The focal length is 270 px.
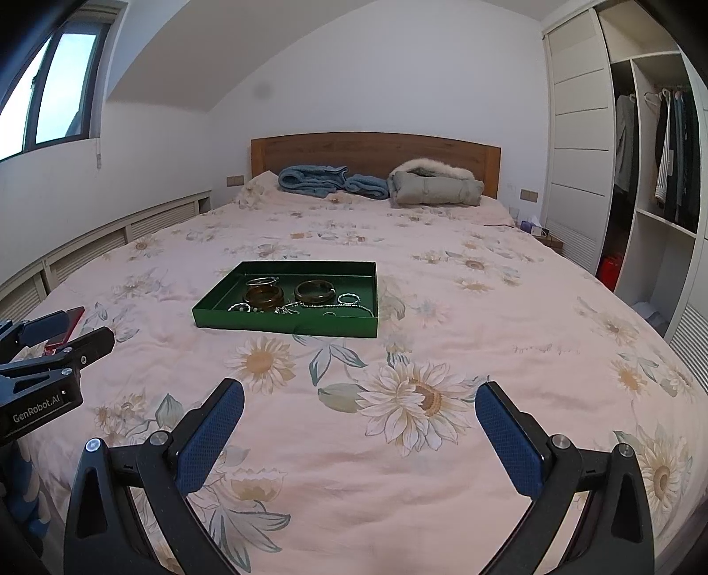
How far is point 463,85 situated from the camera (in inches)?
55.88

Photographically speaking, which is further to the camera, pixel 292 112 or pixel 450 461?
pixel 292 112

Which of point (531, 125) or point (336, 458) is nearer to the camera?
point (336, 458)

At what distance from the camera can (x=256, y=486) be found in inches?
7.20

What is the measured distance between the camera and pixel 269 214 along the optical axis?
125.0 centimetres

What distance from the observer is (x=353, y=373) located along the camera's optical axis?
0.323 m

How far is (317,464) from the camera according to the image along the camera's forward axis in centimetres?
21.2

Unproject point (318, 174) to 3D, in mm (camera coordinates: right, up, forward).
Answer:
(-252, 771, 1524)

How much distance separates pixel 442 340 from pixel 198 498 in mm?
359

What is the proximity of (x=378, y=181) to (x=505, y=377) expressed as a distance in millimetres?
1488

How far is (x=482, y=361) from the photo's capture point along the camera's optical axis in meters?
0.337

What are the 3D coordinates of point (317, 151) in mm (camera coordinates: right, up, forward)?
(-302, 1070, 1729)

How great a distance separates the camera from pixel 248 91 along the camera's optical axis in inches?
61.17

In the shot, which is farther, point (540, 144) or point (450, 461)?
point (540, 144)

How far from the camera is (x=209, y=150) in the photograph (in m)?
1.787

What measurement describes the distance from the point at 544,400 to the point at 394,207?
4.361 ft

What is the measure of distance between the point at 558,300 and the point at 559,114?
194.2cm
